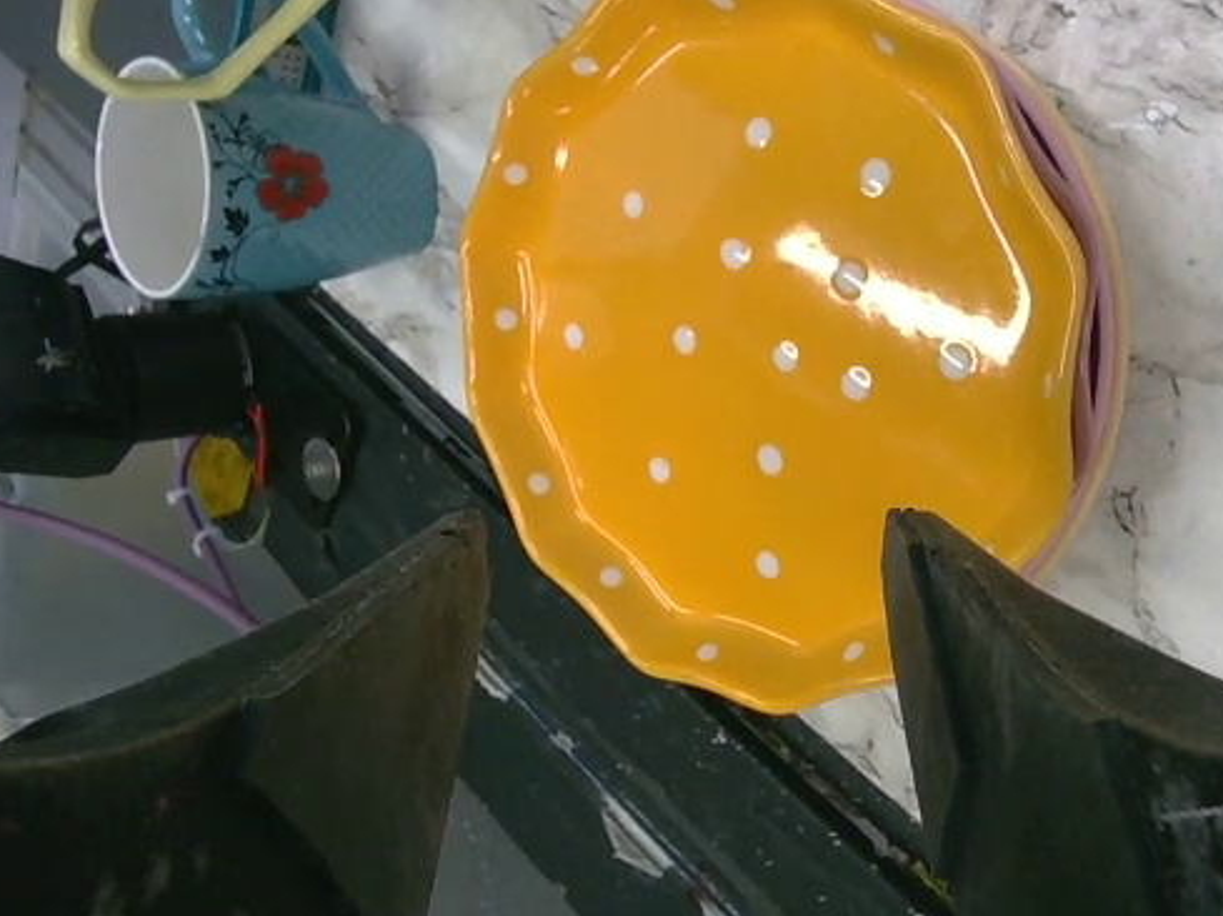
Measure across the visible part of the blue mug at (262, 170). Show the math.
Real size ≈ 11.5 cm
Endpoints: (103, 222), (403, 125)
Size in the image = √((403 − 103)² + (222 − 125)²) = 315 px
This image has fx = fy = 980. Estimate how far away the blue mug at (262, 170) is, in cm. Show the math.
Distance = focal length × real size ÷ size in the image = 980 × 11.5 ÷ 315 = 35.8 cm
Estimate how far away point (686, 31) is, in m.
0.258
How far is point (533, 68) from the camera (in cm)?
27.7
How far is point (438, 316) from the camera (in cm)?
41.5
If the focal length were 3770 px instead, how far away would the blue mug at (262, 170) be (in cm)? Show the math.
Distance = focal length × real size ÷ size in the image = 3770 × 11.5 ÷ 315 = 137.6 cm
